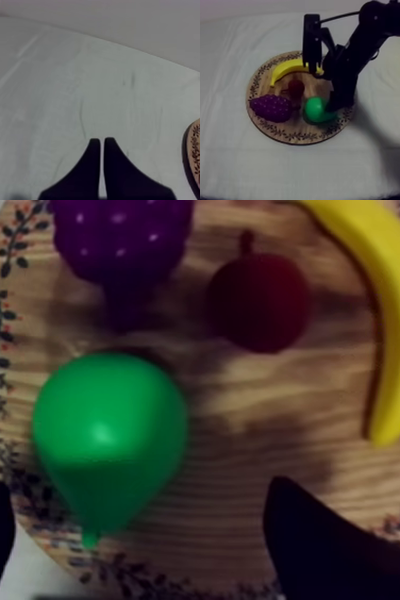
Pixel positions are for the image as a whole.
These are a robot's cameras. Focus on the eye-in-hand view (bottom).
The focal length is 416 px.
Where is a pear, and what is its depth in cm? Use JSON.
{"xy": [109, 436], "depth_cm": 14.5}
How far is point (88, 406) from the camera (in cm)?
14.5
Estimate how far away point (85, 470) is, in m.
0.148
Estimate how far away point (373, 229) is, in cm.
17.1
